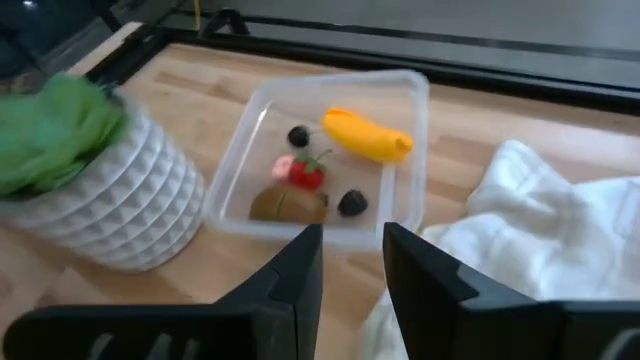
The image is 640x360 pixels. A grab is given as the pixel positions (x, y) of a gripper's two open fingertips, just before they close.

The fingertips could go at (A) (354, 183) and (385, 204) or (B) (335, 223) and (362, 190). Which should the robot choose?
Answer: B

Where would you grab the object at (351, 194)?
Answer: [[337, 185], [377, 234]]

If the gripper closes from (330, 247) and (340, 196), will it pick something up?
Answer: No

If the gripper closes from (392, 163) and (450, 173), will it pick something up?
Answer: Yes

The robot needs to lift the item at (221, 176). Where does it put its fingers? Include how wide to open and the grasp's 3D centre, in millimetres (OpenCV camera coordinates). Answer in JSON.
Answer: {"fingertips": [[401, 146], [441, 146]], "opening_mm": 33, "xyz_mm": [81, -29, 277]}

